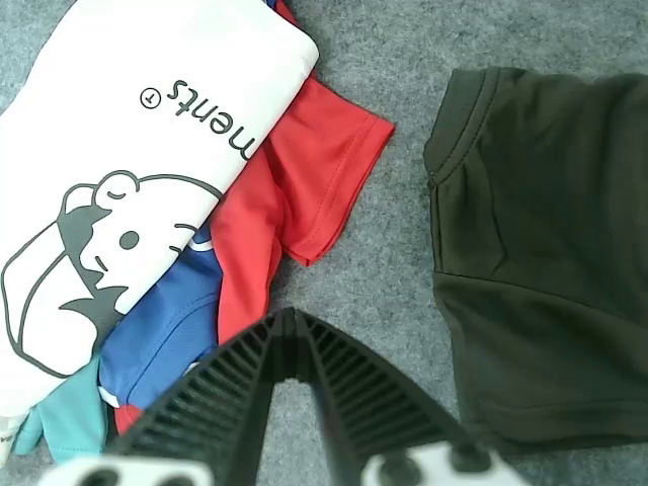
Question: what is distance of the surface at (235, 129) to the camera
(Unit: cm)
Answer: 25.3 centimetres

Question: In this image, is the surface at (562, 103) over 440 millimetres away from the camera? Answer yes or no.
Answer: No

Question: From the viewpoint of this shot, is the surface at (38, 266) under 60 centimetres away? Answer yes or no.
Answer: Yes

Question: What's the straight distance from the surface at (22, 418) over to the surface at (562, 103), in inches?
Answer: 14.3 inches

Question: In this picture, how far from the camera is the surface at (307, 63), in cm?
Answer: 26.4 centimetres

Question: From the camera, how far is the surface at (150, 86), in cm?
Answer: 25.7 centimetres

